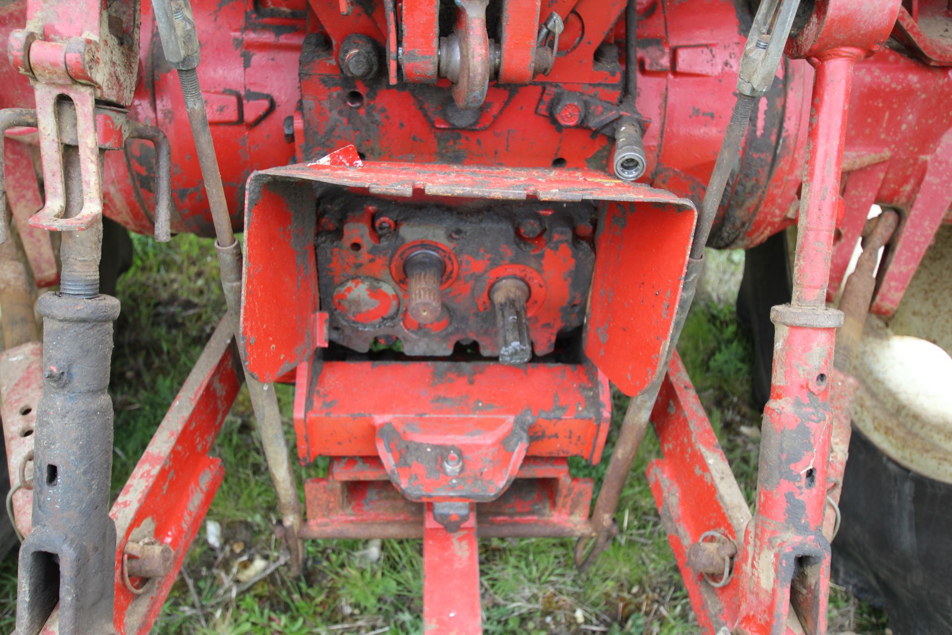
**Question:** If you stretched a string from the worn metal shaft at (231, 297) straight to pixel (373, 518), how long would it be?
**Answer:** 34.5 cm.

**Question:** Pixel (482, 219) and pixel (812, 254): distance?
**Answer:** 34.3 cm.

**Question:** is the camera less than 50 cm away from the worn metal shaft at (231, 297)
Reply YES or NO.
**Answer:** NO.

